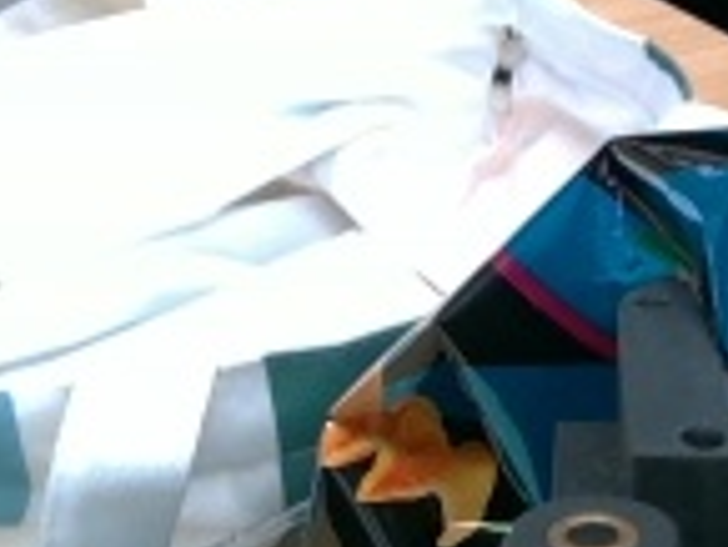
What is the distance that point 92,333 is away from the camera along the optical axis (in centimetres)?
39.0

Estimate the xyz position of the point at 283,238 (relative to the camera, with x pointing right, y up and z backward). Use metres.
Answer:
(-0.027, 0.013, -0.422)

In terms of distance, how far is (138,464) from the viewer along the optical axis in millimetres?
210

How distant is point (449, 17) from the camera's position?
0.420 meters

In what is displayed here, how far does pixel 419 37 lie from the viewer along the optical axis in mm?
428

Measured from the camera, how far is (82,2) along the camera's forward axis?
514mm

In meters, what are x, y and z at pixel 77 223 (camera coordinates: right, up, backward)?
(-0.095, 0.017, -0.405)

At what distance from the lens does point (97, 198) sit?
1.348 feet

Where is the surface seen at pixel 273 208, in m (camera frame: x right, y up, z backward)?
(-0.031, 0.024, -0.427)

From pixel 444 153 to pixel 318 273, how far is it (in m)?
0.073

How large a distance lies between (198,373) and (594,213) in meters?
0.108

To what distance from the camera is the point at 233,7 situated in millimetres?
424

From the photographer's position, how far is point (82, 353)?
0.384 m

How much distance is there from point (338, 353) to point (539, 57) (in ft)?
0.678

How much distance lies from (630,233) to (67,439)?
121mm

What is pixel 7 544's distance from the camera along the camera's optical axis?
0.258 metres
